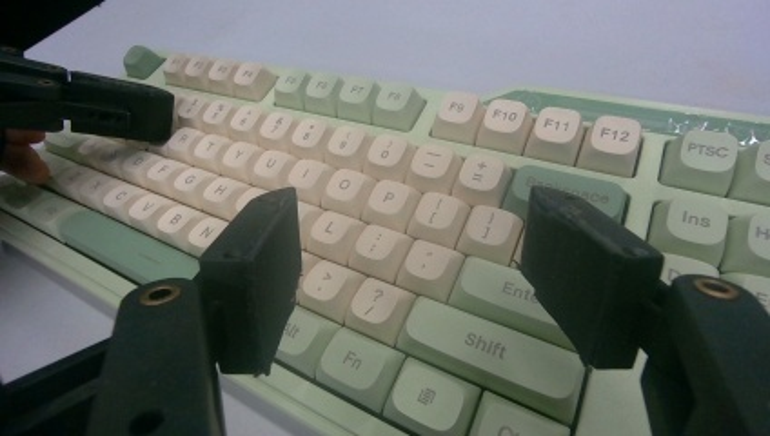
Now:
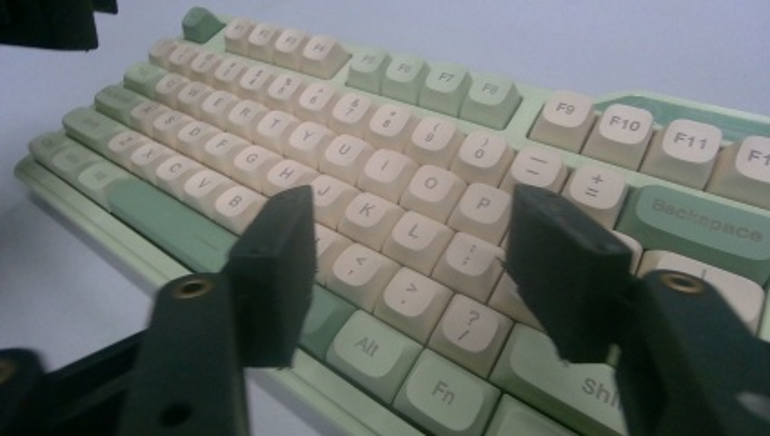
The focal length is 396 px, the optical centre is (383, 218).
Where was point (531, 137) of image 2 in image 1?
[433, 135]
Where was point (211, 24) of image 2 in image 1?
[151, 60]
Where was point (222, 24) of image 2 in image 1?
[162, 59]
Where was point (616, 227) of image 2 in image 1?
[502, 206]
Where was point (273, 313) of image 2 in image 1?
on the gripper
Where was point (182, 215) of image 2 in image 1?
[129, 237]
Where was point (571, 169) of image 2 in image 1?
[463, 159]
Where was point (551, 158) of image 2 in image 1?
[444, 152]
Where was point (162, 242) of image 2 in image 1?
[112, 264]
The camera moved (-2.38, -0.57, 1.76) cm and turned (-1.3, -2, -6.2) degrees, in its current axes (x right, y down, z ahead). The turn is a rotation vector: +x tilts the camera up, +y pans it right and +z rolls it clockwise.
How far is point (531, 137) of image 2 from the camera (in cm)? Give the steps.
Match in image 1: (433, 135)
Lens distortion: small
Without the rotation = (433, 135) rotated by (1.3, 2, 6.2) degrees = (457, 132)
Parallax in x = 457 - 531 = -74 px
Pixels from centre = 457 - 383 = 74 px
Depth = (focal length · move right - pixels from centre · move ahead) / parallax = (396 · (-2.38) - 74 · 1.76) / (-74) = (-942.48 - 130.24) / (-74) = -1072.72 / (-74) = 14.5 cm
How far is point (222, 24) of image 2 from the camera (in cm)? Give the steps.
Match in image 1: (162, 59)
Lens distortion: small
Without the rotation = (162, 59) rotated by (1.3, 2, 6.2) degrees = (196, 29)
Parallax in x = 196 - 222 = -26 px
Pixels from centre = 196 - 383 = -187 px
Depth = (focal length · move right - pixels from centre · move ahead) / parallax = (396 · (-2.38) - (-187) · 1.76) / (-26) = (-942.48 - (-329.12)) / (-26) = -613.36 / (-26) = 23.6 cm
